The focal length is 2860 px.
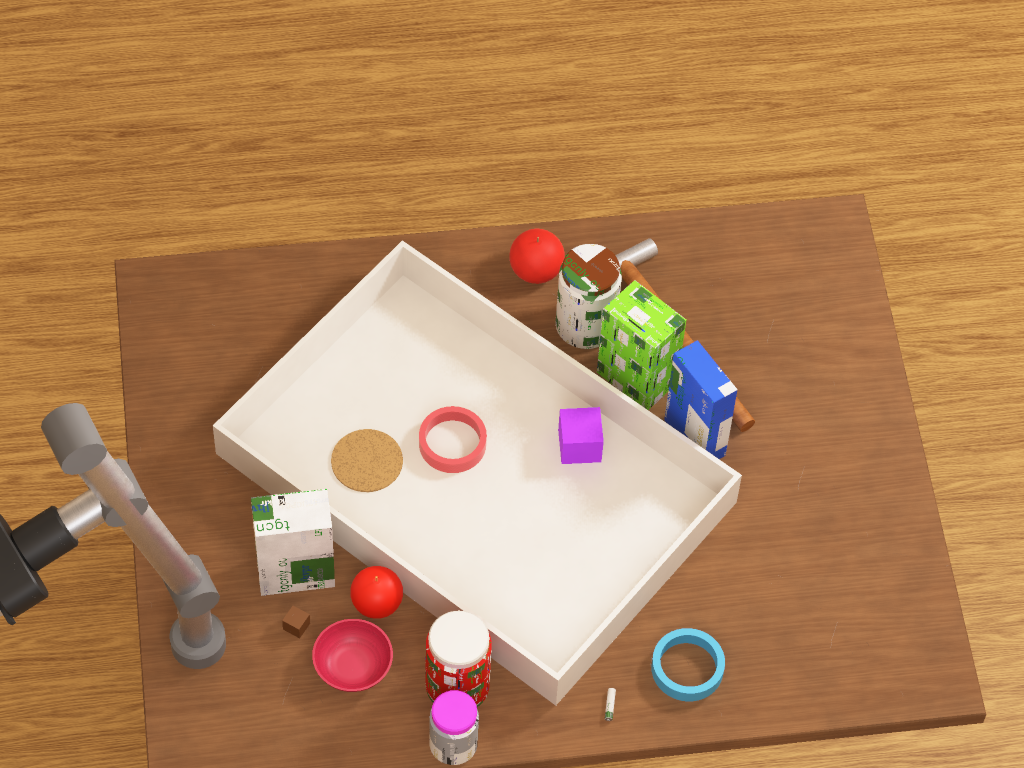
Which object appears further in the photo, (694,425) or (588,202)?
(588,202)

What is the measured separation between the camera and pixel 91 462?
10.646ft

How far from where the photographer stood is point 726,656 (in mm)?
3813

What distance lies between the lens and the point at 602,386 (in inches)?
155.46

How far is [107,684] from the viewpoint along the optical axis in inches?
179.55

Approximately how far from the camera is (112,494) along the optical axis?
10.960ft

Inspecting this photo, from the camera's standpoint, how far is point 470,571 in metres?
3.867

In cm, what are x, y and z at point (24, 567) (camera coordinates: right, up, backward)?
(-57.3, -21.6, -336.9)

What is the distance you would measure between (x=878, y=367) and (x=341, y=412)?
76.3 centimetres

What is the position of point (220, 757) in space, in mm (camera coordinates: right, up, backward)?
(-378, -484, -3715)

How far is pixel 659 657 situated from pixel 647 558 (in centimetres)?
16.1

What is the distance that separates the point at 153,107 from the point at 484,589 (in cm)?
164.6

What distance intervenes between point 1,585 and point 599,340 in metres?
1.037

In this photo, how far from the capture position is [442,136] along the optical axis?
515.5 centimetres

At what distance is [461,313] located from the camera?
4.080m

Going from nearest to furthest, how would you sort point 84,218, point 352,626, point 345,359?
point 352,626 < point 345,359 < point 84,218

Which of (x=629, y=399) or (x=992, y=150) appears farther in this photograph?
(x=992, y=150)
